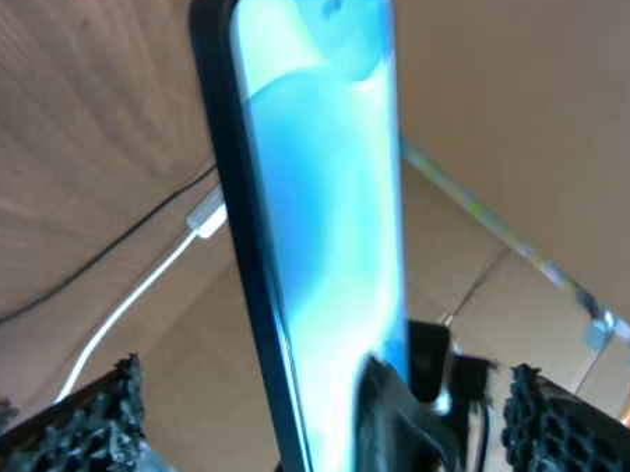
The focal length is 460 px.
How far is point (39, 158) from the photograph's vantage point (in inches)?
11.57

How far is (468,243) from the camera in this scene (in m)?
1.018

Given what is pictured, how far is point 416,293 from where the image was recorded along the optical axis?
996 millimetres

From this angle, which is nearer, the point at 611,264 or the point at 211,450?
the point at 611,264

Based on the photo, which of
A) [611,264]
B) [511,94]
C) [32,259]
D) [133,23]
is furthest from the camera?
[611,264]

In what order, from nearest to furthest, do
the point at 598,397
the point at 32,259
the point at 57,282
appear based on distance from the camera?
the point at 32,259
the point at 57,282
the point at 598,397

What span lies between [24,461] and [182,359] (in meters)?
0.909

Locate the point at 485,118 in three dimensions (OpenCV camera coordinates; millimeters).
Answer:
(291, -201, 761)

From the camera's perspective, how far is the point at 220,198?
23.12 inches

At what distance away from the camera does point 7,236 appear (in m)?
0.323

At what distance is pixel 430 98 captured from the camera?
0.822 m

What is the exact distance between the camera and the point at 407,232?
3.336 feet

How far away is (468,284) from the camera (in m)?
1.004

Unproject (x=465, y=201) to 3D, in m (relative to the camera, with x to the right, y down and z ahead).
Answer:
(0.344, -0.078, 1.022)

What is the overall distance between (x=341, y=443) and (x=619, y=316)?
1068mm

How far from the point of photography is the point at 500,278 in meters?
1.007

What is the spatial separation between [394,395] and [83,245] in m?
0.360

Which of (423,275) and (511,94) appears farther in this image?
(423,275)

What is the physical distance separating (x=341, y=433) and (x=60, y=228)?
0.327m

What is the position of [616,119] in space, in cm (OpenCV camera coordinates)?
(40.4, -15.6, 58.7)

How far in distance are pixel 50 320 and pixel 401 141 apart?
2.552ft

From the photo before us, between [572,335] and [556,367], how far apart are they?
81mm

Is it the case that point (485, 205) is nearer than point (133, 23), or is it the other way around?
point (133, 23)
